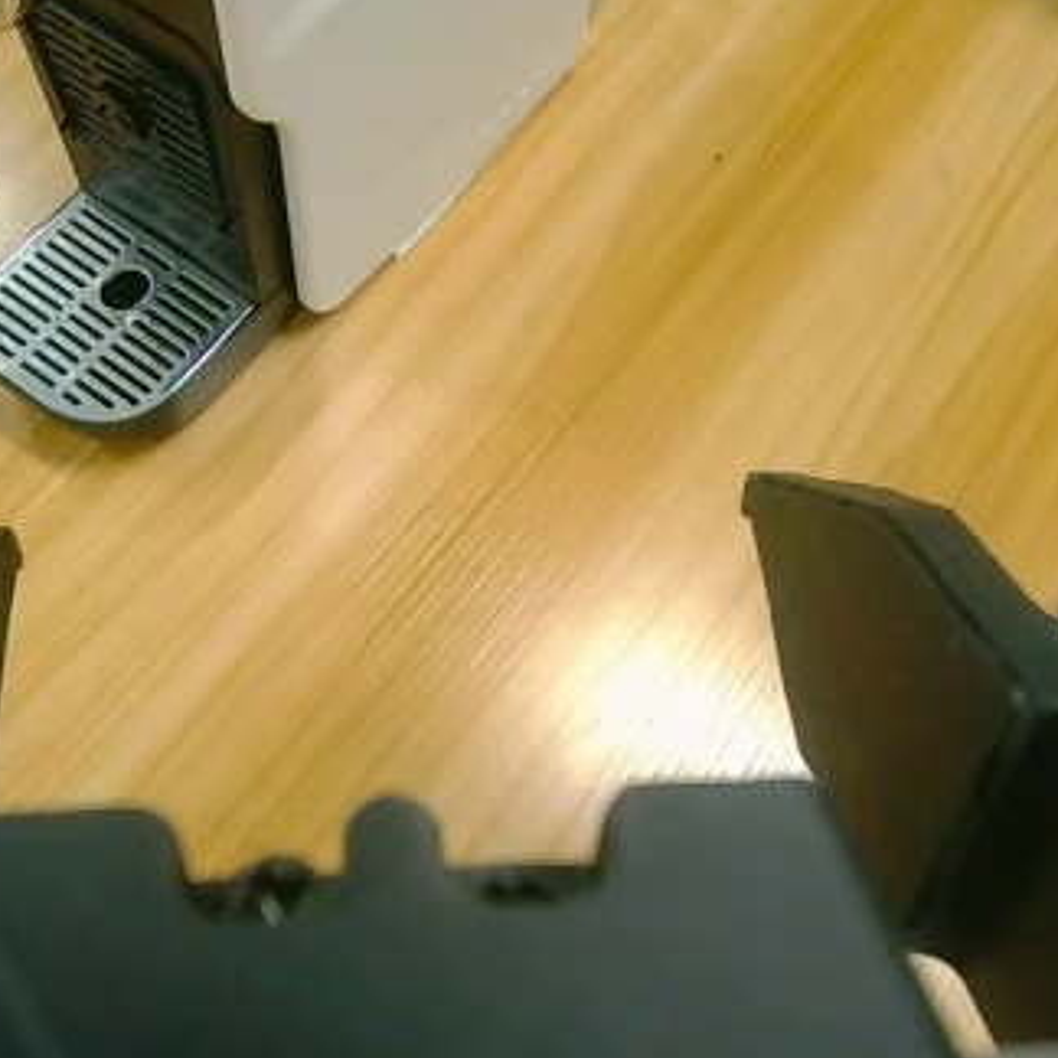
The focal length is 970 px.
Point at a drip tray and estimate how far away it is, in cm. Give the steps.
Pixel: (115, 331)
Opposite edges: (3, 265), (218, 388)
Span in the image = sqrt((218 - 3)**2 + (388 - 265)**2) = 248 px
True span ~ 8.8 cm
Depth = focal length * true span / span in the image = 970 * 8.8 / 248 = 34.4 cm
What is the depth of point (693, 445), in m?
0.351
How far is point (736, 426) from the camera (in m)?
0.354
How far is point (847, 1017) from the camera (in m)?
0.047
